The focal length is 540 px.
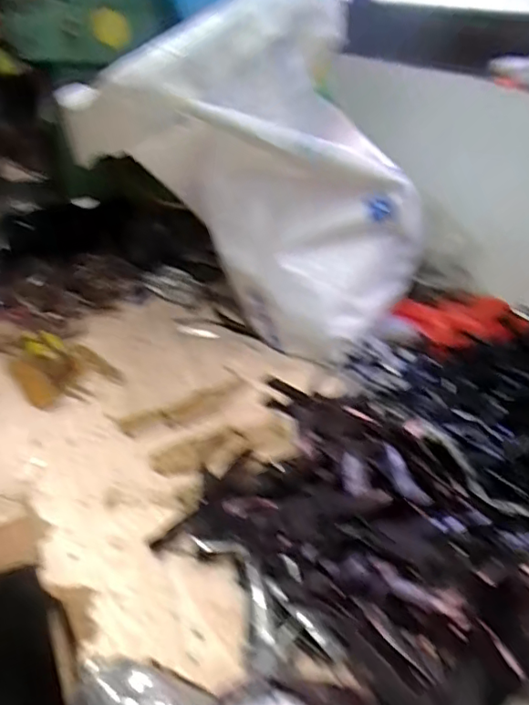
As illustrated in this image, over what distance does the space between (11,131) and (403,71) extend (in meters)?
0.76

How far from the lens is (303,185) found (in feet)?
2.48

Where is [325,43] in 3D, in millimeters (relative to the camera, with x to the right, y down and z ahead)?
(76, -387, 676)

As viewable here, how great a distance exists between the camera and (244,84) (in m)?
0.64

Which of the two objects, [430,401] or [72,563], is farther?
[430,401]

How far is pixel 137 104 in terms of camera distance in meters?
0.60

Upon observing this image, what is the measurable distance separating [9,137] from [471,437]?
101.3 centimetres

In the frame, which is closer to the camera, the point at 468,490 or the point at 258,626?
the point at 258,626

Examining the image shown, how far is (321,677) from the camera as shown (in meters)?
0.44

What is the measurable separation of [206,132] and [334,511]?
501mm

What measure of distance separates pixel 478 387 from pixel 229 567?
413 millimetres

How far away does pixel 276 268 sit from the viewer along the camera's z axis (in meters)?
0.83

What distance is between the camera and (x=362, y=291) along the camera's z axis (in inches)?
31.31

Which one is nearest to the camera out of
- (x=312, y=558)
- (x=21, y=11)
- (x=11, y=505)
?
(x=312, y=558)

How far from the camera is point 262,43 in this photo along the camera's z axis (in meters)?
0.59

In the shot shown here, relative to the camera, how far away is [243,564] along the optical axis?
1.710 ft

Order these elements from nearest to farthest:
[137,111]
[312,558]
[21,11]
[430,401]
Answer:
[312,558]
[137,111]
[430,401]
[21,11]

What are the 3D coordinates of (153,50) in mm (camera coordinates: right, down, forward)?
(-117, -320, 571)

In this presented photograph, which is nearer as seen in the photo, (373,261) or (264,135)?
(264,135)

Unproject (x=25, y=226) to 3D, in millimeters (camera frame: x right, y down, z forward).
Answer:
(-425, -224, 957)

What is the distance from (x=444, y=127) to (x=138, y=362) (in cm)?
74.5

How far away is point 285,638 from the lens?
456mm

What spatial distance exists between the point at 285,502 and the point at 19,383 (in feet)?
1.34
